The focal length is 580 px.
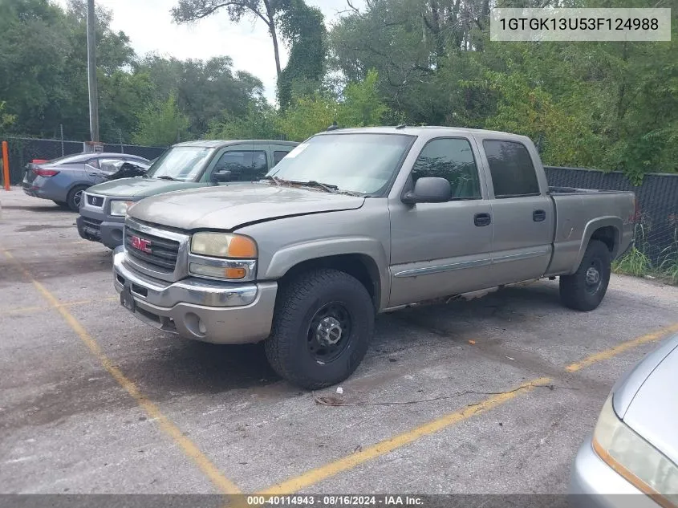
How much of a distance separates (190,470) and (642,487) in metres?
2.23

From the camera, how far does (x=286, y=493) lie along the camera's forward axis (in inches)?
118

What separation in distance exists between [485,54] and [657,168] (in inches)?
442

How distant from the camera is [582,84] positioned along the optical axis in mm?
11344

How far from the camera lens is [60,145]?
21109 mm

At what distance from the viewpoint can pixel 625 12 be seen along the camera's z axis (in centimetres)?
1007

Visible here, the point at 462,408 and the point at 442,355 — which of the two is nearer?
the point at 462,408

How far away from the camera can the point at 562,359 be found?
511 cm

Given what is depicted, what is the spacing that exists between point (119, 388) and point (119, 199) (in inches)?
154

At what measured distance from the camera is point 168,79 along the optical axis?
4478cm

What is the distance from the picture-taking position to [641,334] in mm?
6008

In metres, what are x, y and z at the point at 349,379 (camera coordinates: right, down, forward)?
(0.08, 0.97, 4.48)

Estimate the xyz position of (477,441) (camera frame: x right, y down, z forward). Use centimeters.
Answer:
(87, 117, 363)

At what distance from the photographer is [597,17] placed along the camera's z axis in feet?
34.4

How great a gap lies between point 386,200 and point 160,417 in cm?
226

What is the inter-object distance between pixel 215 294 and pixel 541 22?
522 inches

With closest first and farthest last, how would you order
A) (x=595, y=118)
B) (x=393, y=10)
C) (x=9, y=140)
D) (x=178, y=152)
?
1. (x=178, y=152)
2. (x=595, y=118)
3. (x=9, y=140)
4. (x=393, y=10)

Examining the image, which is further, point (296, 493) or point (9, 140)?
point (9, 140)

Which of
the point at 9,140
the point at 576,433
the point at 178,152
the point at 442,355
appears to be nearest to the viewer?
the point at 576,433

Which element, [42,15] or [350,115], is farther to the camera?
[42,15]

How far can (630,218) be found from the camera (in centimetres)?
693

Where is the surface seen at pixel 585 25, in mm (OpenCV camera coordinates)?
(4655, -4321, 10969)

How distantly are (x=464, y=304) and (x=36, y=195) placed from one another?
10927mm
